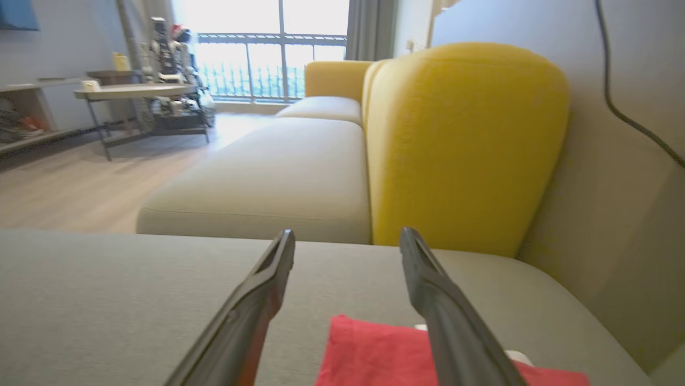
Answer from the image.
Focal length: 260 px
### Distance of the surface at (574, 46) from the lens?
38.2 cm

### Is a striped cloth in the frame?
no

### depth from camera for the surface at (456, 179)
41.8 cm

